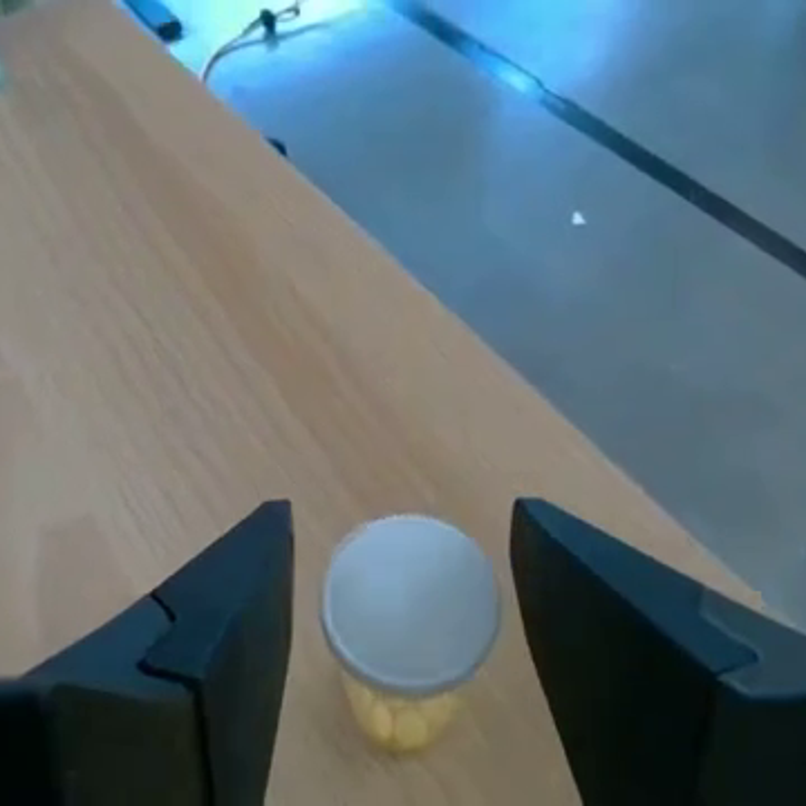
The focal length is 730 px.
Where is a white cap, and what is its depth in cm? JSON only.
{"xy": [408, 592], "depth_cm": 10.3}
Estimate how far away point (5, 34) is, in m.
0.320
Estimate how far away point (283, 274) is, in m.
0.226
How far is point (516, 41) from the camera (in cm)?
208.1
